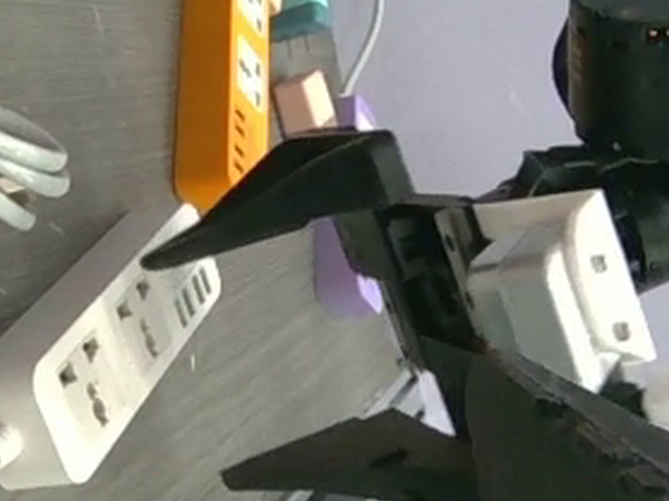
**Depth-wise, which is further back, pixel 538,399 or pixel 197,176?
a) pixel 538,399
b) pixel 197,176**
b

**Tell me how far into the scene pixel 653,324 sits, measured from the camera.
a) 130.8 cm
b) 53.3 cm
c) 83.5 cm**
c

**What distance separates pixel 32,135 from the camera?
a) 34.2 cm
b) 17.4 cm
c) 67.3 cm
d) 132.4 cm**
a

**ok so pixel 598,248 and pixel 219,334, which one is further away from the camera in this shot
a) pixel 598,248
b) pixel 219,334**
b

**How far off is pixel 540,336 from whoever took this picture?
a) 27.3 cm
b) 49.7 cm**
a

